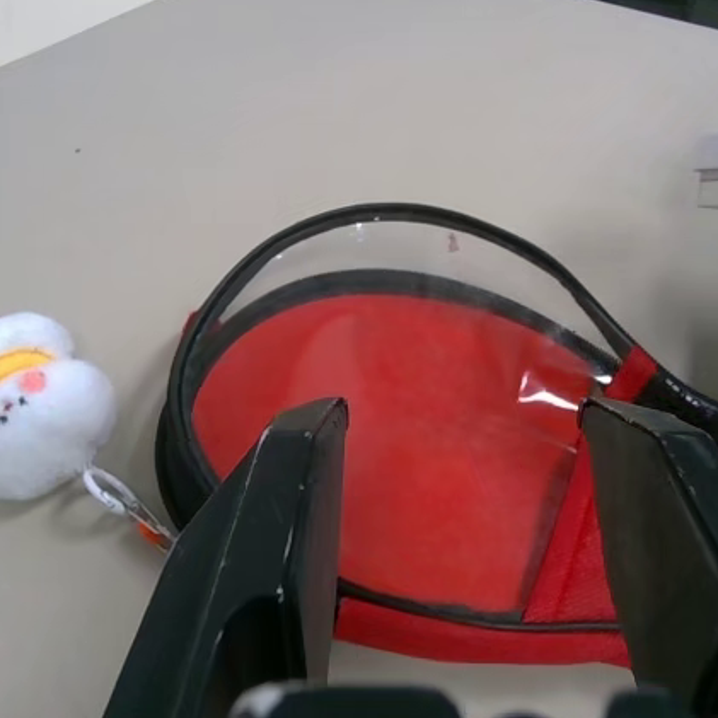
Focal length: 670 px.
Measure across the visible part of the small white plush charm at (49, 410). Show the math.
Actual span ≈ 5.9 cm
Endpoints: (31, 498), (66, 329)
Apparent span = √((66 − 31)² + (498 − 329)²) = 173 px
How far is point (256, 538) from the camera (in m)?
0.065
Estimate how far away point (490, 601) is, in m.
0.189
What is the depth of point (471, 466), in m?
0.223
